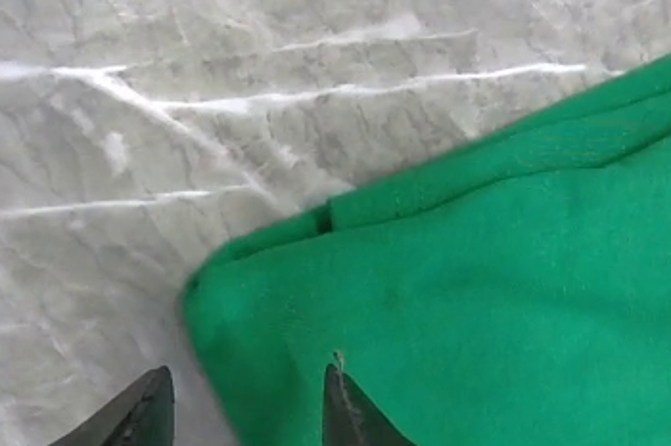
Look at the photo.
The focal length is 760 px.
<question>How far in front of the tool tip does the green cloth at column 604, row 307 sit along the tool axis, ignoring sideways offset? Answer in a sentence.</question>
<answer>Ignoring sideways offset, the green cloth at column 604, row 307 is ahead of the fingertips along the gripper's axis by 4.2 cm.</answer>
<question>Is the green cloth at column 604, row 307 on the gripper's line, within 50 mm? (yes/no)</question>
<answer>No.</answer>
